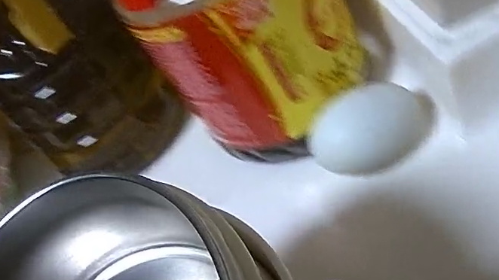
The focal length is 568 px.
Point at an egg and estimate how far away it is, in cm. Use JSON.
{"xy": [370, 129], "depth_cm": 28.8}
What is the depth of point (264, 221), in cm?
32.2
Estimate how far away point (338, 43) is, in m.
0.302
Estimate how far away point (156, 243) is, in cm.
16.9
